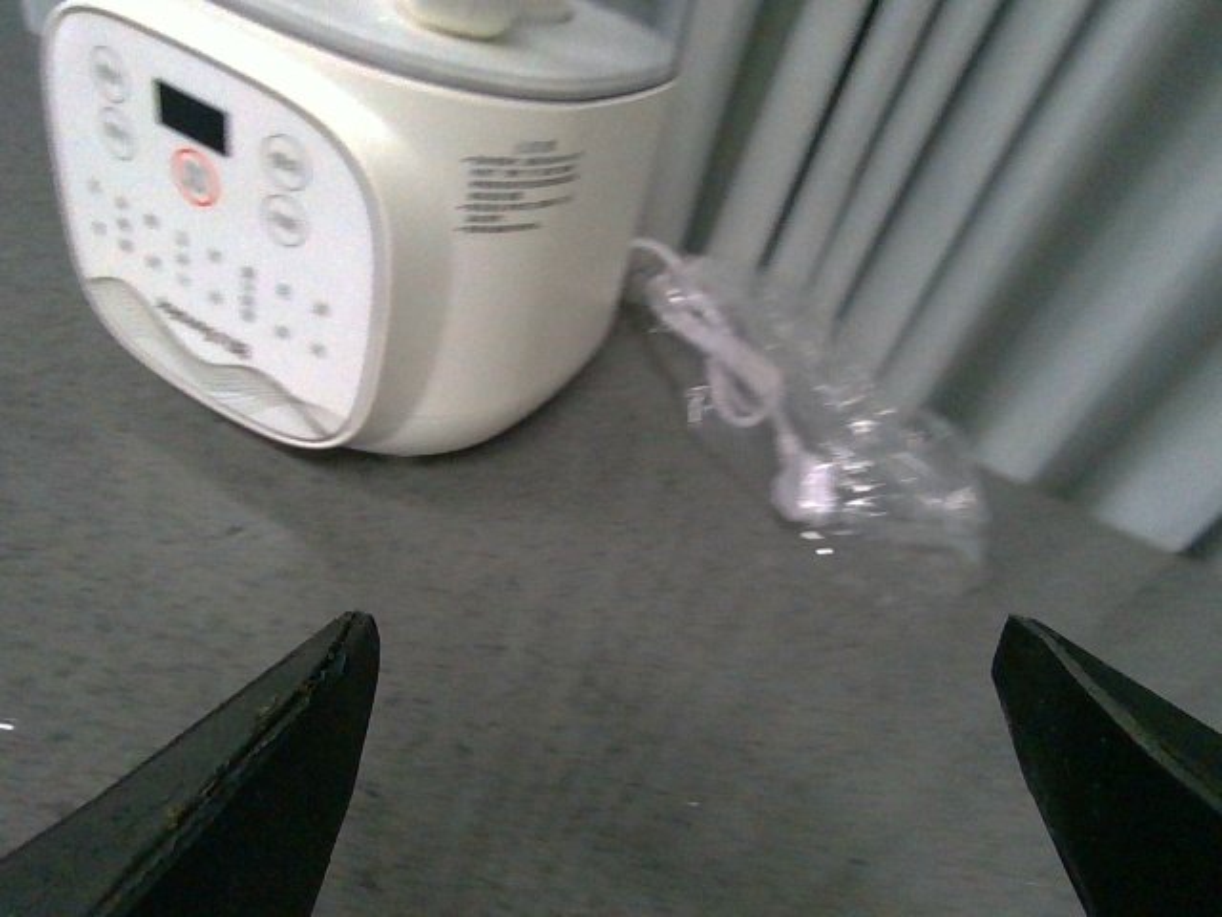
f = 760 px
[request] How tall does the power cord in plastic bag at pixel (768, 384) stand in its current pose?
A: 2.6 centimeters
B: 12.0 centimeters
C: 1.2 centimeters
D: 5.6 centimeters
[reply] D
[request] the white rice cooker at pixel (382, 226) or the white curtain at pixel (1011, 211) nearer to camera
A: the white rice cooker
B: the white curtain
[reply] A
